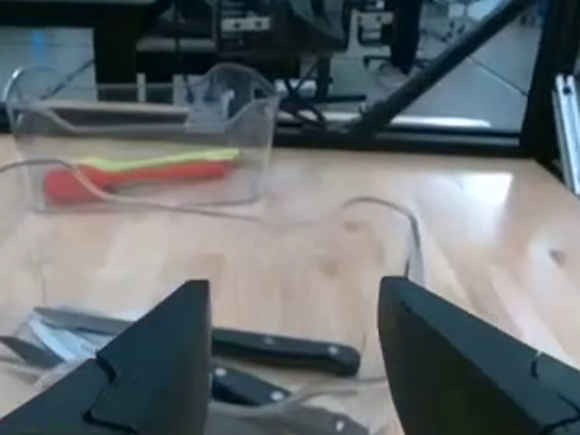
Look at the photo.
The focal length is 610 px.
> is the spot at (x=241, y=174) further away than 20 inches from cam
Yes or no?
Yes.
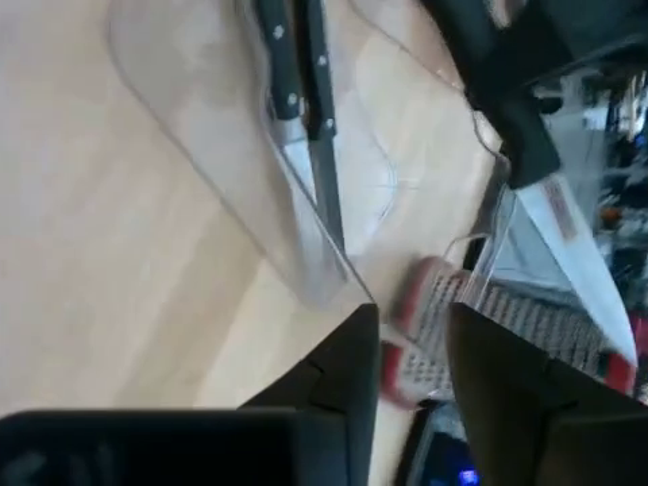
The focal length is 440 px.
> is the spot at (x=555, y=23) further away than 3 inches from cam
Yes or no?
Yes.
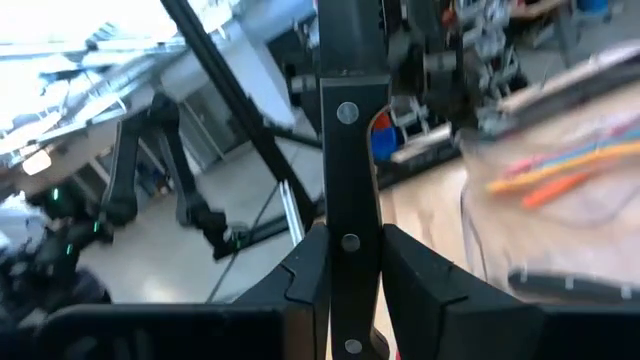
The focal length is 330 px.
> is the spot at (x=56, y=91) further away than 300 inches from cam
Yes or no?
No.
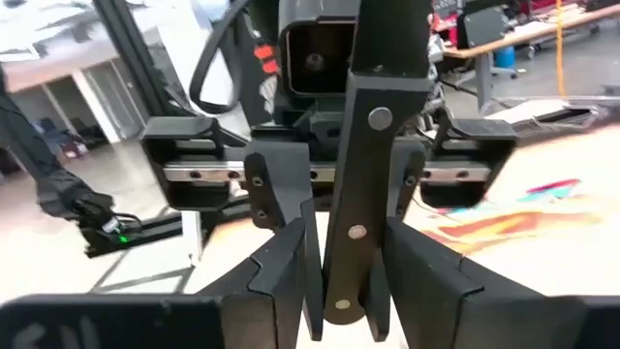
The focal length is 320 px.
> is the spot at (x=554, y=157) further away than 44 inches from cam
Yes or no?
No.
